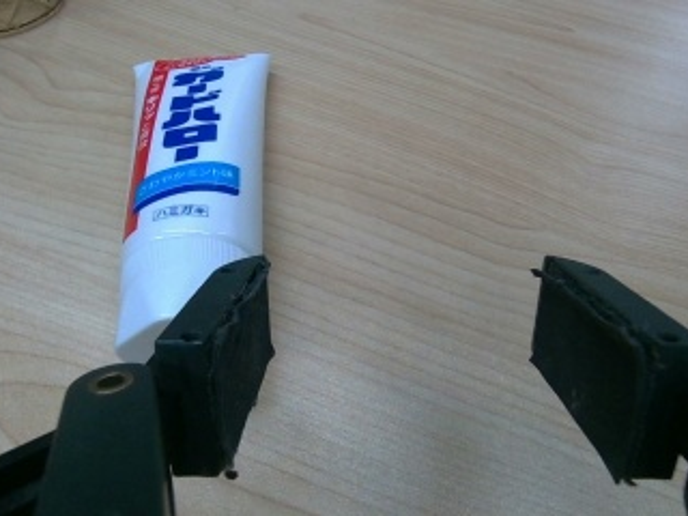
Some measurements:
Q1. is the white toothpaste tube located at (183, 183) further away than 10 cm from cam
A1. yes

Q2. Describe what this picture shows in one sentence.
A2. A white toothpaste tube with blue Japanese lettering and a red stripe lies on a light wood-grain surface, next to the left of two dark gripper fingers.

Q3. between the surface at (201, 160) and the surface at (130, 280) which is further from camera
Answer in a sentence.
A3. Between the surface at (201, 160) and the surface at (130, 280), the greater distance from the camera belongs to the surface at (201, 160).

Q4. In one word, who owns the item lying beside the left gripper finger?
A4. Unknown

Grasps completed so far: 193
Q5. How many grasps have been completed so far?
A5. 193 grasps have been completed so far.

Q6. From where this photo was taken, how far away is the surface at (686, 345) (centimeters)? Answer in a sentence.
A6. Along the camera's viewing axis, the surface at (686, 345) is 6.3 cm out.

